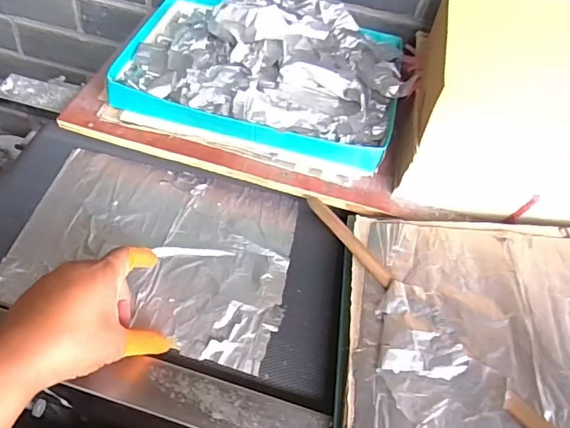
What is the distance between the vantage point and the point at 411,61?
565 millimetres

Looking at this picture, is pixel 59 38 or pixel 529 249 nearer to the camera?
pixel 529 249

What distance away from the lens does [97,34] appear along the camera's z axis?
724mm

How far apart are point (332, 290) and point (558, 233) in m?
0.20

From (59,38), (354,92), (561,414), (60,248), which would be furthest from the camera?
(59,38)

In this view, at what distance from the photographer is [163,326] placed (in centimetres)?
40.2

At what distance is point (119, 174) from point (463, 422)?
1.256 feet

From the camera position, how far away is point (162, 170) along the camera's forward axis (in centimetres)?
51.1

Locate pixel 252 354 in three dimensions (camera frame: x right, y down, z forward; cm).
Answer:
(-2.8, 11.9, 40.3)

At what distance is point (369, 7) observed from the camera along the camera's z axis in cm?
62.0

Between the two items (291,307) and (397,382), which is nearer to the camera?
(397,382)

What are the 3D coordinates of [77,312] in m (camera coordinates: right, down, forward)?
(-0.141, 0.066, 0.309)

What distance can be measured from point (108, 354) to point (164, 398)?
0.06 meters

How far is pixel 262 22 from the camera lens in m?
0.53

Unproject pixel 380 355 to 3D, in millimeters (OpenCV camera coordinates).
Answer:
(69, 105, 365)

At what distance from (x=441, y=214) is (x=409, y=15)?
0.874 feet

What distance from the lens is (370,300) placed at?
40.2 centimetres

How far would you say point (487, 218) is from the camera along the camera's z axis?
0.50 meters

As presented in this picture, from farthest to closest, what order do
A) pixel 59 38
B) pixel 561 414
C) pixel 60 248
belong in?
pixel 59 38, pixel 60 248, pixel 561 414

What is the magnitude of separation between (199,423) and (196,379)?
0.03 metres

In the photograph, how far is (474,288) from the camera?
0.41m

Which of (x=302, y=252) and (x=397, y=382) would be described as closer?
(x=397, y=382)

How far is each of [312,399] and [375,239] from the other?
0.15 metres
